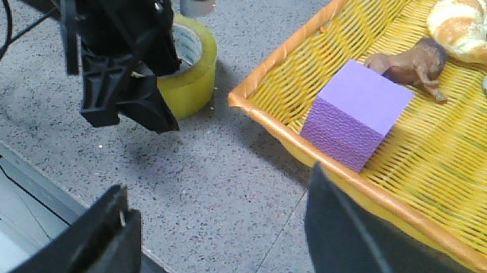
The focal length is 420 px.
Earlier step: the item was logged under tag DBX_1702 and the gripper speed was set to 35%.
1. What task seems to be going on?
A robot seems to be moving objects between the tray and the speckled surface.
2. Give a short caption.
Robot gripper beside a tray of objects
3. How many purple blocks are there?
There is one purple block.
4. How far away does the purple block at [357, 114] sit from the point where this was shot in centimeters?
About 32.5cm from the camera.
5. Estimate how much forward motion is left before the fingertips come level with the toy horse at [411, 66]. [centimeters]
Estimated 30.7cm.
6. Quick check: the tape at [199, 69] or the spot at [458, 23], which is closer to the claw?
It would be the tape.
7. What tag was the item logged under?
DBX_1702
